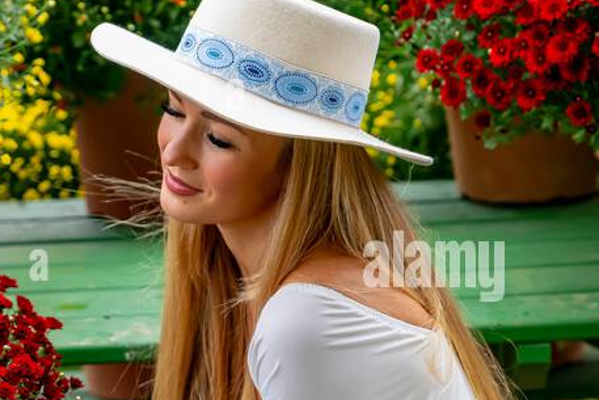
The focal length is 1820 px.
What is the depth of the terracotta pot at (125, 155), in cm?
418.0
